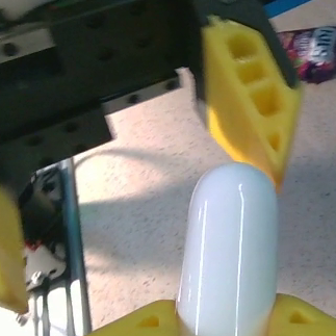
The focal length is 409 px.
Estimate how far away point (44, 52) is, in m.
0.16
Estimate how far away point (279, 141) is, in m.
0.14
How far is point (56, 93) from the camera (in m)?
0.16
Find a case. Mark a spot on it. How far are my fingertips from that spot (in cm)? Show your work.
Where the fingertips would meet: pixel (225, 323), depth ≈ 9.3 cm
Case: pixel (228, 263), depth ≈ 8.3 cm
Forward = object depth − fingertip depth = 8.3 − 9.3 = -1.0 cm
Right of the fingertips ≈ 0.1 cm
Down from the fingertips ≈ -1.6 cm
Straight-line distance = √(forward² + right² + down²) = √((-1.0)² + 0.1² + (-1.6)²) = 1.9 cm
